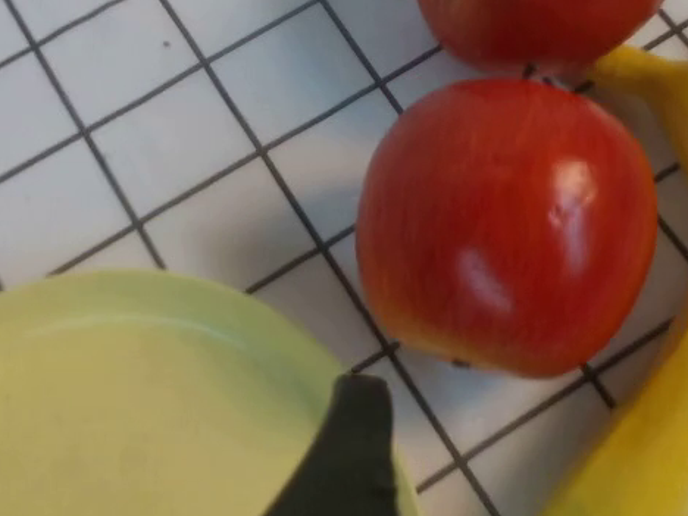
Compute the depth of point (438, 397) in camera coordinates. Reply in plain English. -> 27.3 cm or so.
What distance is point (656, 162) from the camera at? Reply in plain English. -> Close to 28.9 cm.
camera to point (296, 285) distance pls
Reply in plain English. -> The camera is 28.5 cm from point (296, 285).
What depth does the camera see point (274, 247) at? Reply in plain English. -> 29.0 cm.
Range to point (221, 185)? Reply in plain English. -> 29.8 cm, roughly.
